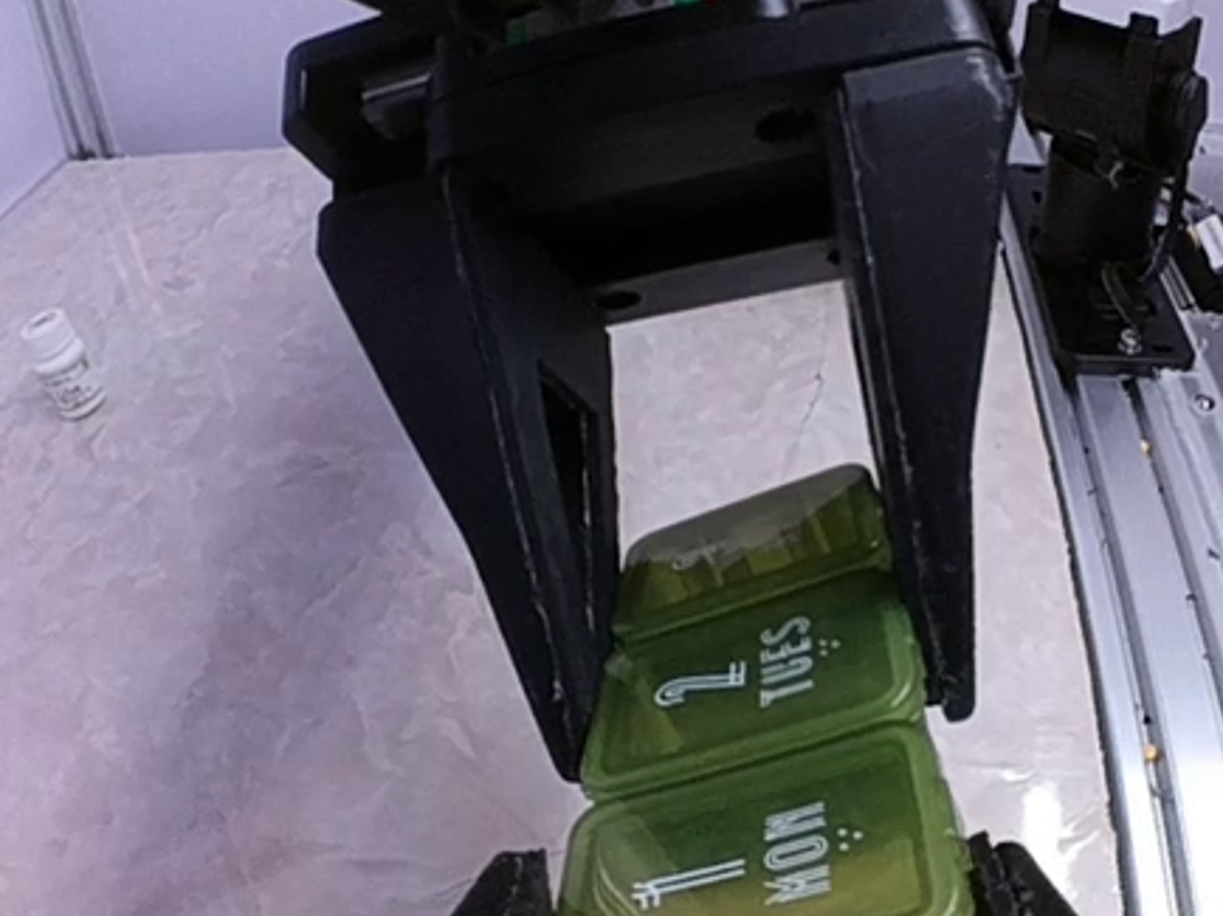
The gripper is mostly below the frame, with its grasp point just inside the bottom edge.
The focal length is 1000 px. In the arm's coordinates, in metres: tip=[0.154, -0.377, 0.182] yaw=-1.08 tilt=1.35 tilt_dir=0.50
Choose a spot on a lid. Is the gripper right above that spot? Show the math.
Lid: pixel (801, 669)
Spot straight below the gripper: (756, 893)
Offset right in the picture ≈ 0.006 m
Offset up in the picture ≈ 0.024 m
Picture right, in the arm's axes = (cos(yaw), sin(yaw)) = (cos(-1.08), sin(-1.08)) = (0.471, -0.882)
Picture up, in the arm's axes = (-sin(yaw), cos(yaw)) = (0.882, 0.471)
Move = offset right · picture right + offset up · picture up = 0.006 · (0.471, -0.882) + 0.024 · (0.882, 0.471) = (0.024, 0.006) m
Target = tip + move = (0.154, -0.377) + (0.024, 0.006) = (0.178, -0.371) m
Distance to move = √(0.024² + 0.006²) = 0.025 m
Lined up (within 0.02 m)? 0.025 ≥ 0.02, so no
